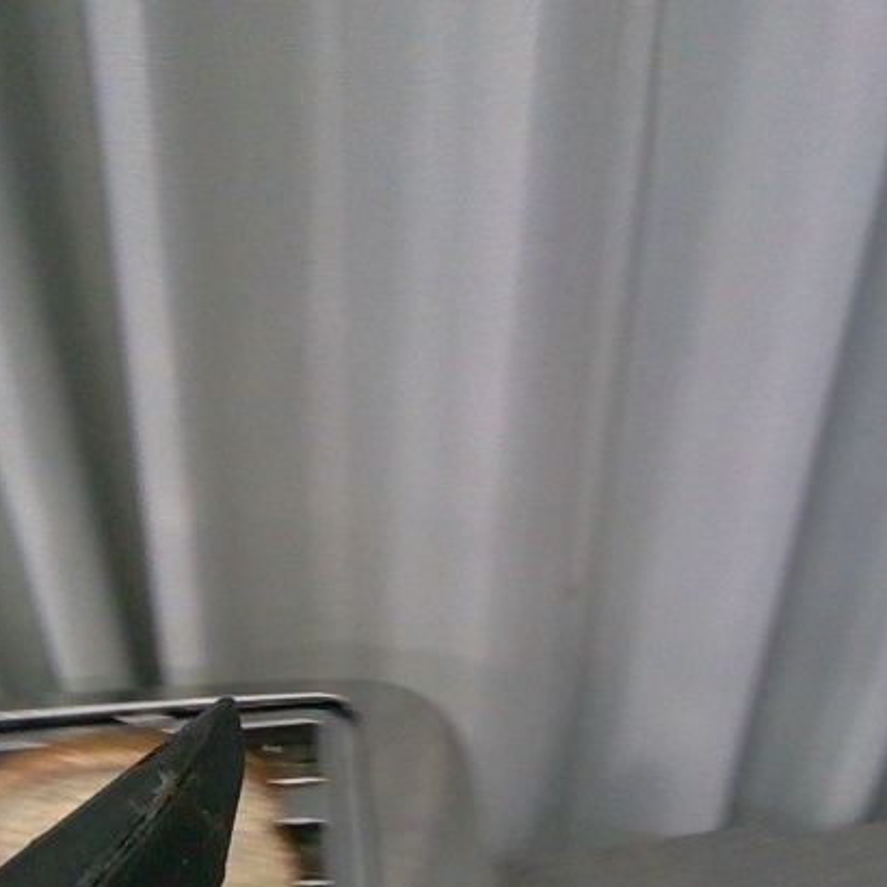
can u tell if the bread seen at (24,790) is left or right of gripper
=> left
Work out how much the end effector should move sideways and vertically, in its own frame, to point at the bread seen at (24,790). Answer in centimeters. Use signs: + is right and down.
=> (-19.1, 17.6)
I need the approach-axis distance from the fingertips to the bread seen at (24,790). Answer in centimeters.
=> 15.2
